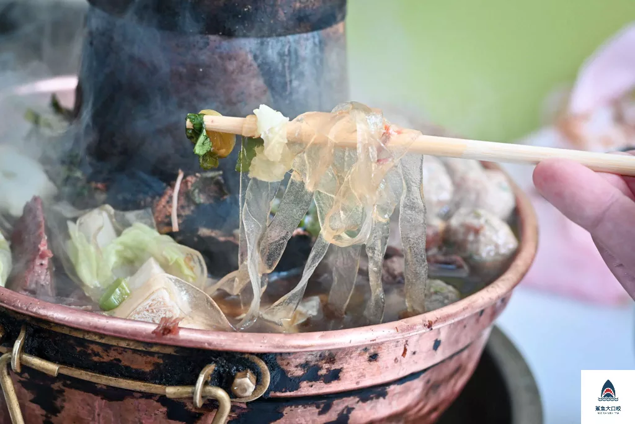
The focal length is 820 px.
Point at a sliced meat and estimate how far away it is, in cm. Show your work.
Position in the image: (31, 254)
Endpoints: (29, 201), (33, 296)
Apparent size = sqrt((33 - 29)**2 + (296 - 201)**2) = 95 px
Real size ~ 3.7 cm
Depth = focal length * real size / apparent size = 820 * 3.7 / 95 = 31.9 cm
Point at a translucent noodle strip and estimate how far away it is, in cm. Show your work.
Position in the image: (414, 232)
Endpoints: (410, 154), (417, 312)
Apparent size = sqrt((417 - 410)**2 + (312 - 154)**2) = 158 px
Real size ~ 6.1 cm
Depth = focal length * real size / apparent size = 820 * 6.1 / 158 = 31.7 cm
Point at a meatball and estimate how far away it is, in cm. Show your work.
Position in the image: (480, 238)
Endpoints: (449, 220), (511, 254)
Apparent size = sqrt((511 - 449)**2 + (254 - 220)**2) = 71 px
Real size ~ 3.3 cm
Depth = focal length * real size / apparent size = 820 * 3.3 / 71 = 38.1 cm
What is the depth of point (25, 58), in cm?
44.6
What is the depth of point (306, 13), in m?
0.342
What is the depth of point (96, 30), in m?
0.355
